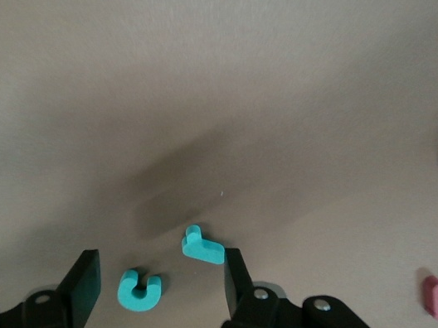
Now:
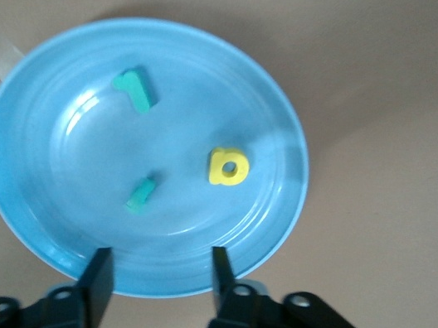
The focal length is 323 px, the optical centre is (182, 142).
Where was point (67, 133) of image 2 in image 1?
out of view
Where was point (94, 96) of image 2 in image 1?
out of view
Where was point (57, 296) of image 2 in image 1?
on the gripper
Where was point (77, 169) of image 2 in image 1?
out of view
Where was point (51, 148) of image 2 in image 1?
out of view
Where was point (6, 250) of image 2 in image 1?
out of view
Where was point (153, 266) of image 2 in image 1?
out of view
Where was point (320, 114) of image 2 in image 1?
out of view
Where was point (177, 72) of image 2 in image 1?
out of view
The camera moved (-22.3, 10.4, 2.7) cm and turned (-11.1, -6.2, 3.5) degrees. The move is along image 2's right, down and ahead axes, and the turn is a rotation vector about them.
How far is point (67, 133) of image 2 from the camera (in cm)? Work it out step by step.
Same point in image 1: out of view, so can't triangulate
Depth ~ 20.5 cm
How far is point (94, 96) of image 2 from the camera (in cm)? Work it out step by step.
Same point in image 1: out of view, so can't triangulate
Depth ~ 19.5 cm
